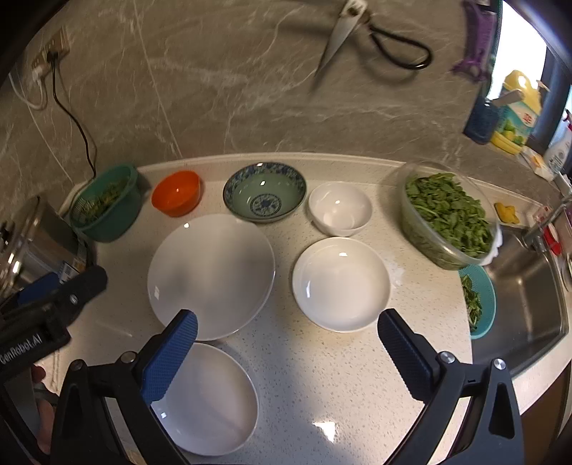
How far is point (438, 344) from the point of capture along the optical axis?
0.273m

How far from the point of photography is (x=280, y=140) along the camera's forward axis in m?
0.389

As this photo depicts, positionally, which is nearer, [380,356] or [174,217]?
[380,356]

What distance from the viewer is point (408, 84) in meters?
0.252

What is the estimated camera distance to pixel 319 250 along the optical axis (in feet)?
1.163

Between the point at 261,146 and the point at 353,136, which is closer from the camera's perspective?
the point at 353,136

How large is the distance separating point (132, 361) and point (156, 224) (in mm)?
430

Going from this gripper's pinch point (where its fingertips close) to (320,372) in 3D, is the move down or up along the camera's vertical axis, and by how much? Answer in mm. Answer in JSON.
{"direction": "down", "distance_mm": 140}

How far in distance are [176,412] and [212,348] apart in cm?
13.4

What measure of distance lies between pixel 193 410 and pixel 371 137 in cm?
56.4

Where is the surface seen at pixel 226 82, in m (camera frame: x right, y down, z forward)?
(-0.101, -0.274, 0.279)

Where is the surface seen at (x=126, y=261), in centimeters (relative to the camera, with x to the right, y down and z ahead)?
(-34.1, 3.0, 36.9)

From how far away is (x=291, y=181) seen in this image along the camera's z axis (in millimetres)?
414

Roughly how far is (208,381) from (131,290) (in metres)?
0.229

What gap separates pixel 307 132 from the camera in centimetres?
37.2

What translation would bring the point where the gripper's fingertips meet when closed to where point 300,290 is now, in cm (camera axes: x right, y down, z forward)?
(1.9, 2.8, 19.7)

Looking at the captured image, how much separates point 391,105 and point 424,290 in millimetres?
334

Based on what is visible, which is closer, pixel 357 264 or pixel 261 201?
pixel 357 264

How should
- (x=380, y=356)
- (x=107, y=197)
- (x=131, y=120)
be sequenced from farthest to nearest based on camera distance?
(x=107, y=197) > (x=131, y=120) > (x=380, y=356)

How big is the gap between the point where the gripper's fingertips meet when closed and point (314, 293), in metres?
0.207

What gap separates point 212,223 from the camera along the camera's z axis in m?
0.379

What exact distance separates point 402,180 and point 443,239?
139 mm

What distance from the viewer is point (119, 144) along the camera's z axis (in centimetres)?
35.6

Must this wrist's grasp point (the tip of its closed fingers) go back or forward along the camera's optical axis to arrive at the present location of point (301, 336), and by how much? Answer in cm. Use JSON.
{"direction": "forward", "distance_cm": 17.0}

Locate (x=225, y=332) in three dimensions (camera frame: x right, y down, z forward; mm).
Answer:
(-93, 127, 301)

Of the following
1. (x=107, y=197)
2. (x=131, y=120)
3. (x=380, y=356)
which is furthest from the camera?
(x=107, y=197)

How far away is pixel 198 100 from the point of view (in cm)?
30.3
